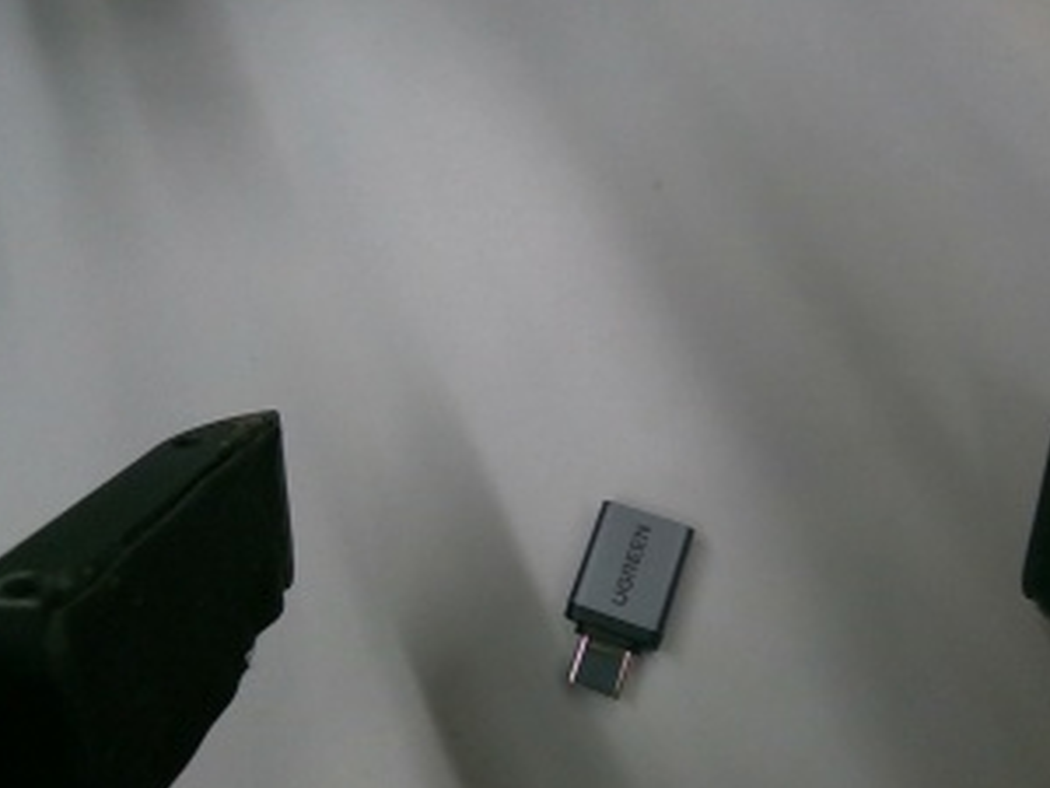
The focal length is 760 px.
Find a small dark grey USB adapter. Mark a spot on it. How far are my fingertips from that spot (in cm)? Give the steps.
Where the fingertips would meet: at (639, 425), depth ≈ 11.2 cm
Small dark grey USB adapter: at (624, 586), depth ≈ 11.0 cm
Ahead = object depth - fingertip depth = 11.0 - 11.2 = -0.2 cm
Right of the fingertips ≈ -0.2 cm
Down from the fingertips ≈ 2.3 cm
Distance = √(ahead² + right² + down²) = √((-0.2)² + (-0.2)² + 2.3²) = 2.3 cm
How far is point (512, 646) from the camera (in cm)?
11.6
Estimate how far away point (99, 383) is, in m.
0.138
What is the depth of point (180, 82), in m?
0.165
